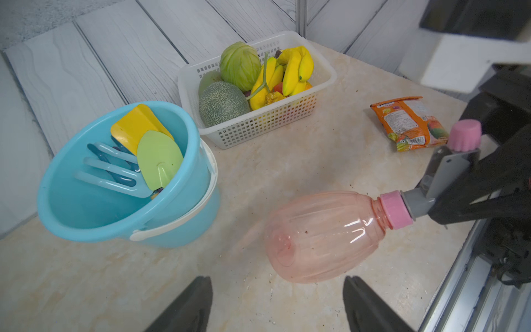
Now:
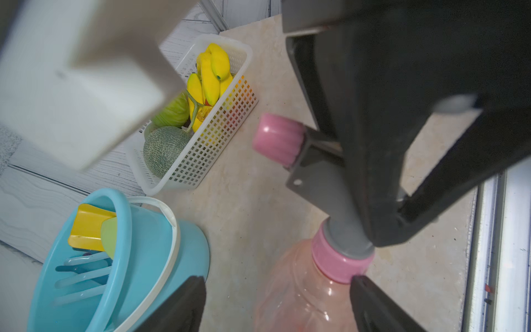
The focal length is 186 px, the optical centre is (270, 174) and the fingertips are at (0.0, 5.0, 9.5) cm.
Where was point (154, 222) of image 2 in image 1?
[200, 159]
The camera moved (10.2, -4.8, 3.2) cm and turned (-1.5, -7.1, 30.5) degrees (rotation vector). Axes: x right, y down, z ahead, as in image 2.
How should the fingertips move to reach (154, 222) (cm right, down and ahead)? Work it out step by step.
In image 1: (200, 159)
Lens distortion: small
Without the rotation = (200, 159) rotated by (1.5, 7.1, -30.5) degrees = (225, 185)
Disparity in x = 225 − 154 = 71 px
Pixels from centre = 225 − 270 = -45 px
Depth = (focal length × move right − pixels from centre × move ahead) / disparity = (186 × 10.2 − (-45) × 3.2) / 71 = (1897.2 − (-144)) / 71 = 2041.2 / 71 = 28.7 cm
Right of the camera ≈ -18.0 cm
Down from the camera ≈ 6.9 cm
Offset = (right, down, depth) − fingertips = (-18.0, 6.9, 28.7) − (0.0, 5.0, 9.5) = (-18.0, 1.9, 19.2) cm
Between the fingers? no
